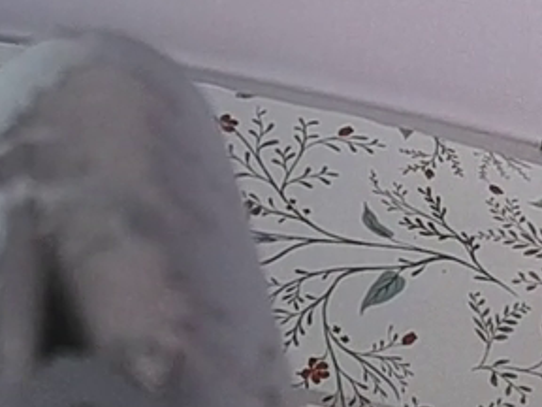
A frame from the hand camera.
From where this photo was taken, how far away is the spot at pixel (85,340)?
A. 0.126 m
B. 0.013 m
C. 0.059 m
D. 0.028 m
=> C
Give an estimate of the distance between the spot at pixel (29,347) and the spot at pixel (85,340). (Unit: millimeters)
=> 6 mm
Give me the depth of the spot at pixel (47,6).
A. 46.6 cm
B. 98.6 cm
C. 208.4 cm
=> A
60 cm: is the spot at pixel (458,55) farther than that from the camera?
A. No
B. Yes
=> A
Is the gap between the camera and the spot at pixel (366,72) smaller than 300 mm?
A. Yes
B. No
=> B
